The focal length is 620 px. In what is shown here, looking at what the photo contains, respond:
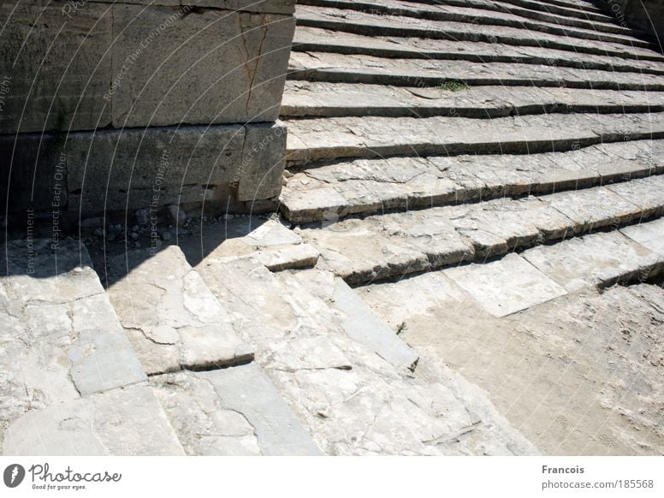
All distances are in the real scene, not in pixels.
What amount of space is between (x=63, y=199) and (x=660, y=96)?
892 cm

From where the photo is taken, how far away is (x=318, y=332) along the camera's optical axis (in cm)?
312

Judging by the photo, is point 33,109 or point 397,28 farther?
point 397,28

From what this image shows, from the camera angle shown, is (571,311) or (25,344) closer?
(25,344)

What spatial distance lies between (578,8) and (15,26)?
10.0m

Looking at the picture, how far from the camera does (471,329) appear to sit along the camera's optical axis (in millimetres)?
3913

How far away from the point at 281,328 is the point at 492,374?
4.39 feet

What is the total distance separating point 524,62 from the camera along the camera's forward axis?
26.3 ft

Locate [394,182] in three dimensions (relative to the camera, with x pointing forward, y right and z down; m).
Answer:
(4.85, 0.49, -0.52)

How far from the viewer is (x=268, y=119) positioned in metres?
3.83

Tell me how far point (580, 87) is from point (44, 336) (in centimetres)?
763

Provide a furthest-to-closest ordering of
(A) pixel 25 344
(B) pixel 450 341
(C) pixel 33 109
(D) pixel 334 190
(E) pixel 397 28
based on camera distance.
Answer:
(E) pixel 397 28
(D) pixel 334 190
(B) pixel 450 341
(C) pixel 33 109
(A) pixel 25 344

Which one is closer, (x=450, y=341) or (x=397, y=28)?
(x=450, y=341)

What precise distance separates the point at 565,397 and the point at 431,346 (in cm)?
82

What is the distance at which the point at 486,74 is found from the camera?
23.4 feet

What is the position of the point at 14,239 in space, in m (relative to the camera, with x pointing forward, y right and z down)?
(3.02, -1.55, -0.05)

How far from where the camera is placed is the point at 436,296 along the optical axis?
162 inches

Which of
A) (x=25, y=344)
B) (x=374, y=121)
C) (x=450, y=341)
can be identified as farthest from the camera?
(x=374, y=121)

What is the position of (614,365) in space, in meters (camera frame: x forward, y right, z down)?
(3.99, 1.82, 0.75)

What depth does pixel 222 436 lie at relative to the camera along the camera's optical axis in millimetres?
2295

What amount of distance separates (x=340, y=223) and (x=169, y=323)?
5.99 ft

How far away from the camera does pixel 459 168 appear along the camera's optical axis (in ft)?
17.7

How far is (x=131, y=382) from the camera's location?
2293 mm
